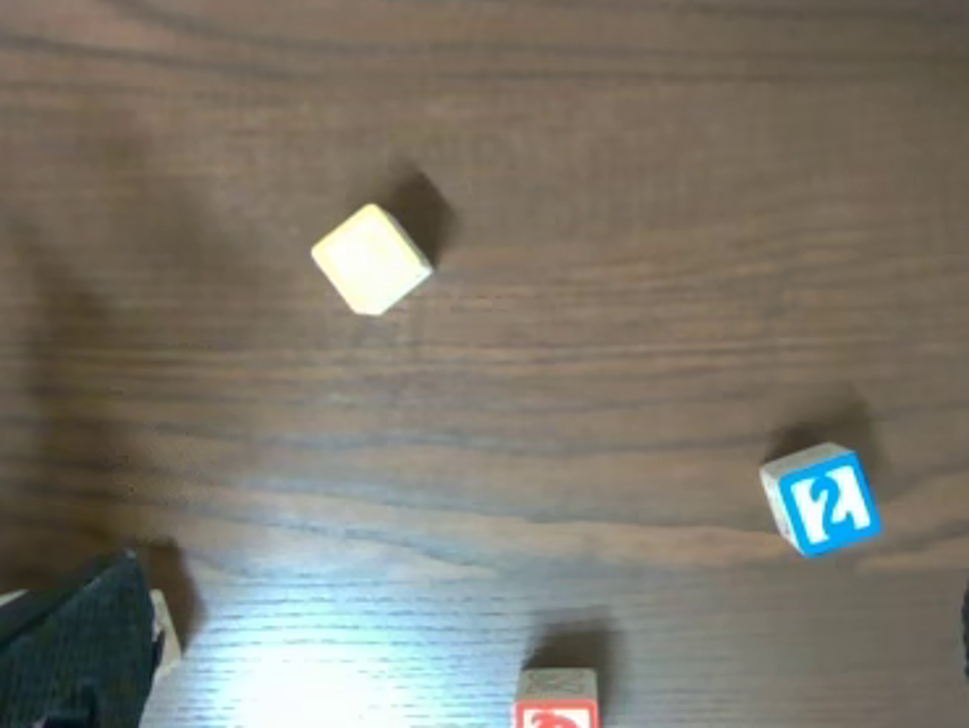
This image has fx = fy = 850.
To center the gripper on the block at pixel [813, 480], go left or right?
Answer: right
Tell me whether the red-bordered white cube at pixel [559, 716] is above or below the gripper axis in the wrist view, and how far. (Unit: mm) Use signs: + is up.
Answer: -185
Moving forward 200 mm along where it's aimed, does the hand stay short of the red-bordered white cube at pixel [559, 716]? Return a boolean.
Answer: false
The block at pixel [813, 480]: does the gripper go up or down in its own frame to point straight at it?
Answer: down
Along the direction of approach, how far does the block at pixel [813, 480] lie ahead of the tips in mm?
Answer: 174
